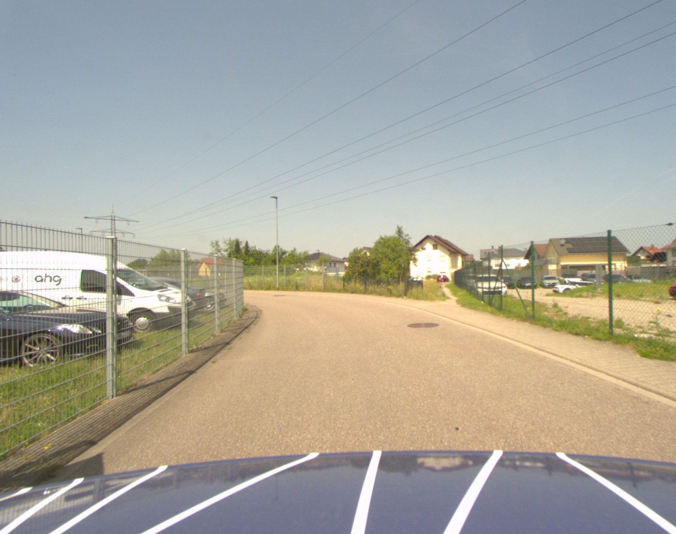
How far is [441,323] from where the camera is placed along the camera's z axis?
10679 mm

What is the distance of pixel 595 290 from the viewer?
23683 mm

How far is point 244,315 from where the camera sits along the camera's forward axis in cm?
1456

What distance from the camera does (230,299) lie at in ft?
38.0

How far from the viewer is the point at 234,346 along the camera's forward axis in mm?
9062

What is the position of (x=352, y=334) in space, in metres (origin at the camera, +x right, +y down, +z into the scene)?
(0.44, 1.79, 9.57)

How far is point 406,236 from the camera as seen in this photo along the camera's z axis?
6999cm

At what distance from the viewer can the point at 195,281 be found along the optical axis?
8278 mm

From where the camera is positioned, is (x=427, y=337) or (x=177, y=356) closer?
(x=177, y=356)

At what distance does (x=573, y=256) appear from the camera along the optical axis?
166 feet

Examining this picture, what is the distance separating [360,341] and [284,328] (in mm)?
3586

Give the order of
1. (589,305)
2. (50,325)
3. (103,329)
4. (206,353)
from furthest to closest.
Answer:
(589,305)
(206,353)
(103,329)
(50,325)

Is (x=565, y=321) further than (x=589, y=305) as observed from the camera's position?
No

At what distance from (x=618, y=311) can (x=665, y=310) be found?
1984 mm

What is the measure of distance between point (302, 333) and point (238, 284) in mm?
4224

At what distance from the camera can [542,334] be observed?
25.3 feet

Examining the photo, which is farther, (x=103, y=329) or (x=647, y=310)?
(x=647, y=310)

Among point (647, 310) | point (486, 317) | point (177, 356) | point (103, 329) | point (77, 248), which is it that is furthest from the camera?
point (647, 310)

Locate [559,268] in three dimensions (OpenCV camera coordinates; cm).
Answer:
(3454, 15, 5201)

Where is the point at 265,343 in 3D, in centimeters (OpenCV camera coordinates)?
(-175, 190, 914)

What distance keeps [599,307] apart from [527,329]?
34.3 ft

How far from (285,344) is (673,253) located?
71.8 metres

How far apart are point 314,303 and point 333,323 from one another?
7.74 m
